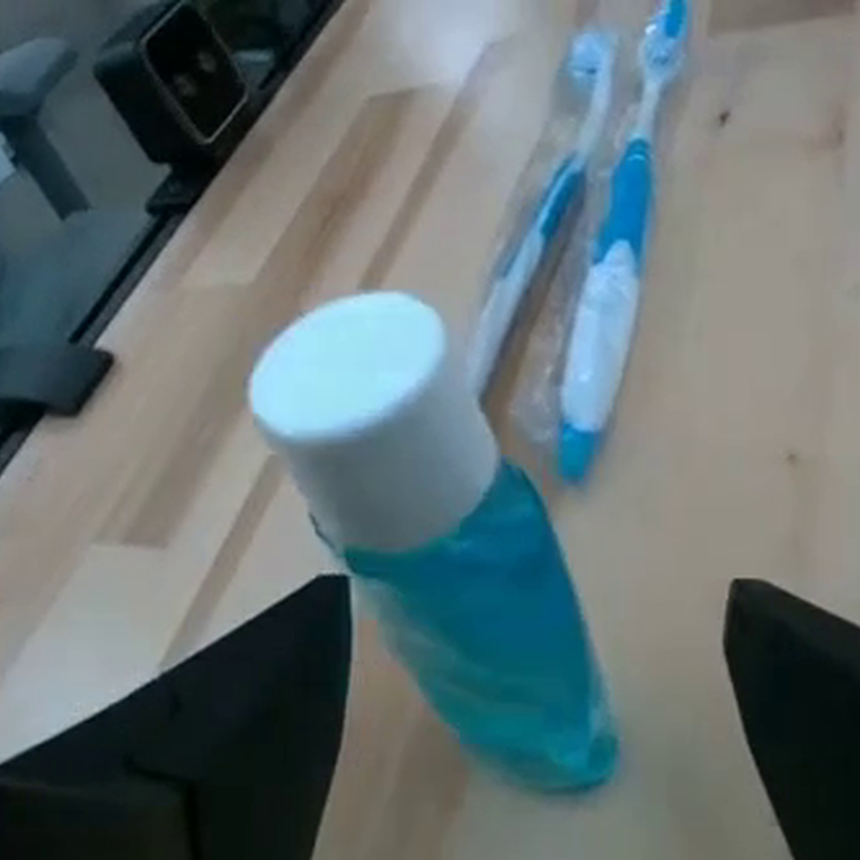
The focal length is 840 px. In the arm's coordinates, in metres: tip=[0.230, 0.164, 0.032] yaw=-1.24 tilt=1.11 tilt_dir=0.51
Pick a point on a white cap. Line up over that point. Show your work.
White cap: pixel (383, 435)
Where the gripper would land: (542, 610)
Error right in the image: about -0.004 m
Error up in the image: about -0.004 m
Image right, in the arm's axes = (cos(yaw), sin(yaw)) = (cos(-1.24), sin(-1.24)) = (0.325, -0.946)
Image up, in the arm's axes = (-sin(yaw), cos(yaw)) = (0.946, 0.325)
Move = error right * image right + error up * image up = -0.004 * (0.325, -0.946) + (-0.004) * (0.946, 0.325) = (-0.005, 0.002) m
New position = tip + move = (0.230, 0.164) + (-0.005, 0.002) = (0.225, 0.166) m
Distance to move = sqrt((-0.005)^2 + 0.002^2) = 0.005 m
Already lined up (within 0.02 m)? 0.005 < 0.02, so yes
